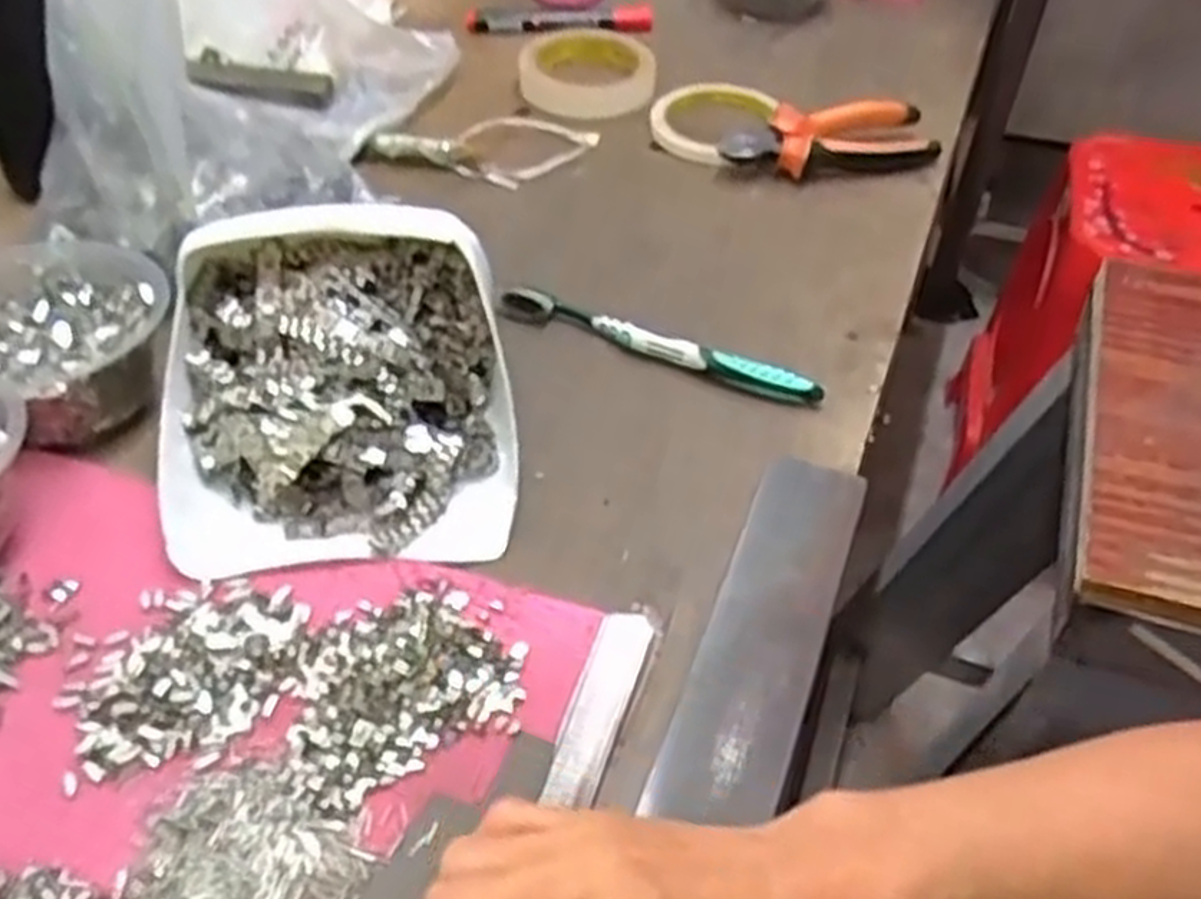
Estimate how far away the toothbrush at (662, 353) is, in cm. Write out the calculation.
Edges: (499, 296), (822, 398)
Actual size parallel to the image plane ≈ 18.3 cm
Apparent size = √((822 - 499)² + (398 - 296)²) = 339 px
Focal length ≈ 1120 px
Depth = focal length × actual size / apparent size = 1120 × 18.3 / 339 = 60.5 cm
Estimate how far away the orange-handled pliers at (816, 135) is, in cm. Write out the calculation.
Edges: (718, 153), (939, 142)
Actual size parallel to the image plane ≈ 14.9 cm
Apparent size = √((939 - 718)² + (153 - 142)²) = 221 px
Depth = focal length × actual size / apparent size = 1120 × 14.9 / 221 = 75.5 cm
